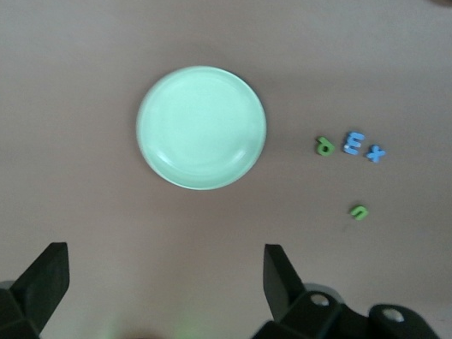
Relative to where the gripper currently aims, the green plate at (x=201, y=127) lies 3 cm right and 4 cm up.
Seen from the camera, the green plate lies at a depth of 54 cm.
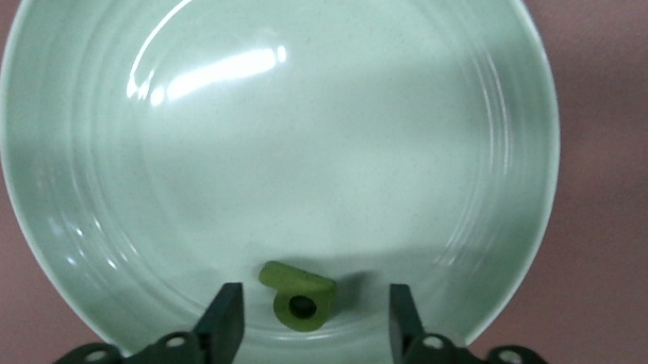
Relative to where the gripper currently aims, the green plate at (x=509, y=117) lies 7 cm right and 8 cm up.
Seen from the camera, the green plate at (x=509, y=117) lies at a depth of 14 cm.
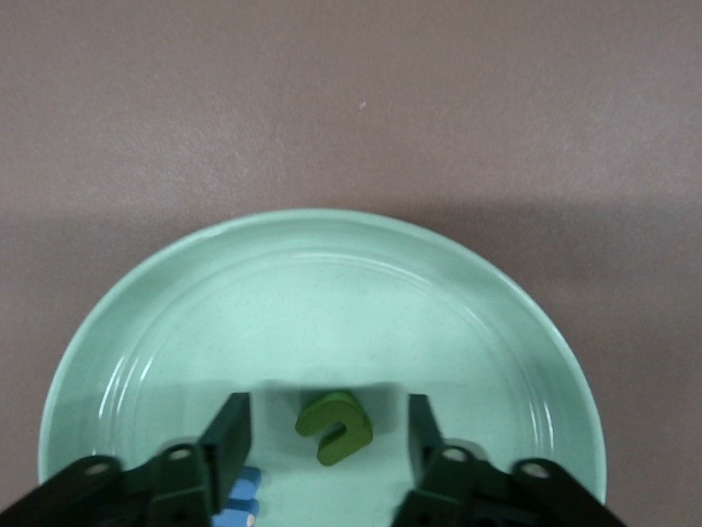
Relative to where the gripper currently aims, the mint-green plate at (x=329, y=296) lies 0 cm right and 5 cm up.
Seen from the camera, the mint-green plate at (x=329, y=296) lies at a depth of 16 cm.
